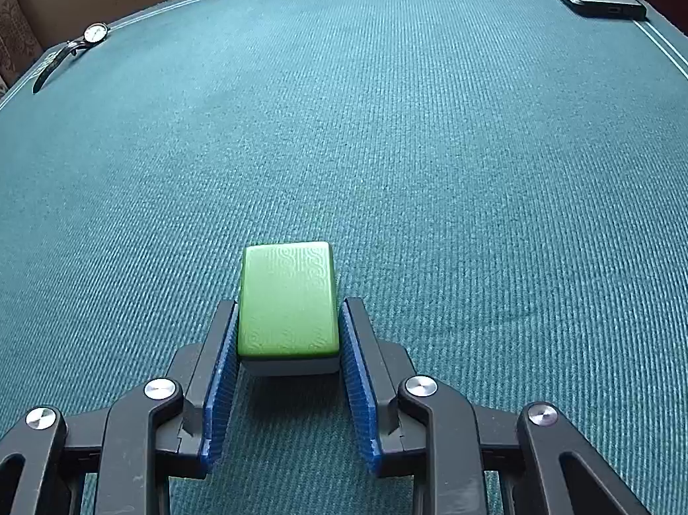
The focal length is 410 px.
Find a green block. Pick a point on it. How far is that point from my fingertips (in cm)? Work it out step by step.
Where the fingertips would meet: at (297, 316), depth ~ 12.9 cm
Green block: at (289, 323), depth ~ 11.1 cm
Ahead = object depth - fingertip depth = 11.1 - 12.9 = -1.8 cm
Right of the fingertips ~ -0.2 cm
Down from the fingertips ~ -0.3 cm
Distance = sqrt(ahead**2 + right**2 + down**2) = sqrt((-1.8)**2 + (-0.2)**2 + (-0.3)**2) = 1.8 cm
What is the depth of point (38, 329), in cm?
16.0
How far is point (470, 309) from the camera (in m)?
0.12
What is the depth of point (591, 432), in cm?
8.0
